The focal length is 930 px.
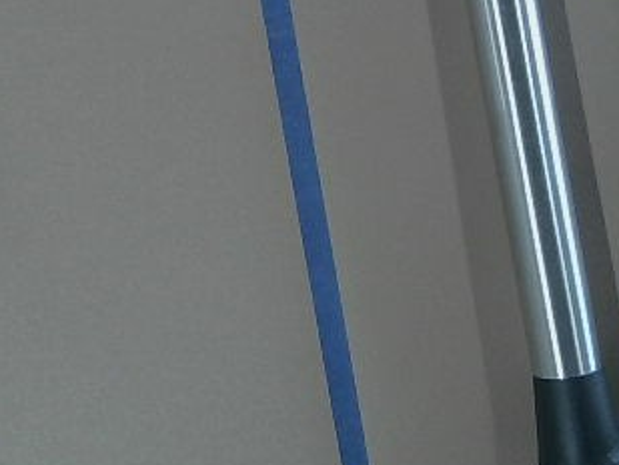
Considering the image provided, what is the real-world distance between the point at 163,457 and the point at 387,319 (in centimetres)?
9.4

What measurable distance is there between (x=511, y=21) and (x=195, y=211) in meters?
0.129

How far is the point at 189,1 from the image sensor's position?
0.328m

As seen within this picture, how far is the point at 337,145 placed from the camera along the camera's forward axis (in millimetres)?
331

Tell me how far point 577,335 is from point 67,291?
0.588ft

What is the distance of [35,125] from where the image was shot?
337 millimetres

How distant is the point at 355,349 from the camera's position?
0.340m

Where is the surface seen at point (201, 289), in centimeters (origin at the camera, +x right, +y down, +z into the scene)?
(-3.8, 2.0, 34.0)

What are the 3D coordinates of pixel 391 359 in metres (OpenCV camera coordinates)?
(0.030, 0.046, 0.339)

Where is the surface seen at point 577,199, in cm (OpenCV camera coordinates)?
(9.7, -1.2, 32.8)

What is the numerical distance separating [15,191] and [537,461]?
0.210 meters

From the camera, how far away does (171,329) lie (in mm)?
342

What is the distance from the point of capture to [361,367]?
34.0cm

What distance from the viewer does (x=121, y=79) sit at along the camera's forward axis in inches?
13.11

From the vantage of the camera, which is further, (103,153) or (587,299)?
(103,153)

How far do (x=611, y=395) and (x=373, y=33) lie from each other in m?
0.158

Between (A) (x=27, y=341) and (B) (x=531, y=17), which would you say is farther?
(A) (x=27, y=341)

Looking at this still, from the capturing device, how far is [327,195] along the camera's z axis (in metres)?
0.334

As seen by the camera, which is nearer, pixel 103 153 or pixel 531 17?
pixel 531 17

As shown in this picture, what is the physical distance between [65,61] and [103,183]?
4.4 cm

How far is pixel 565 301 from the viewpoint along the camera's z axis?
314 mm
